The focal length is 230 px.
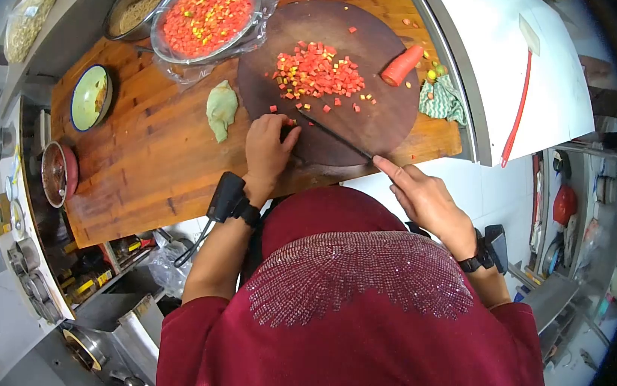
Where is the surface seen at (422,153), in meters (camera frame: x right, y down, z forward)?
(0.243, -0.085, 0.444)

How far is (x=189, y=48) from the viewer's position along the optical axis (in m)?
0.332

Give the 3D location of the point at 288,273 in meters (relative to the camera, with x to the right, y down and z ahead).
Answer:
(-0.015, 0.065, 0.179)

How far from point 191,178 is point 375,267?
423 mm

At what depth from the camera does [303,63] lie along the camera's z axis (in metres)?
0.364

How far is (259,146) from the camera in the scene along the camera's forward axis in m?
0.350

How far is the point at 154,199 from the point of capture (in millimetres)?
466

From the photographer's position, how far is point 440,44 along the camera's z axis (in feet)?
1.292

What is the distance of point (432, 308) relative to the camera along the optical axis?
0.146m

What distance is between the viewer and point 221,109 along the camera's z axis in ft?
1.290

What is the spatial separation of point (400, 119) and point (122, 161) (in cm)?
65.9

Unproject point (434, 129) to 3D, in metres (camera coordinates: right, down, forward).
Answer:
(0.273, -0.138, 0.429)

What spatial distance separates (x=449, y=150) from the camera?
44.6cm

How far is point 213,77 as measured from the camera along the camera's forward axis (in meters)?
0.404

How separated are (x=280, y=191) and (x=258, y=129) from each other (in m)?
0.137

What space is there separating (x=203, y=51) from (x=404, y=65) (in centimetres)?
36.3
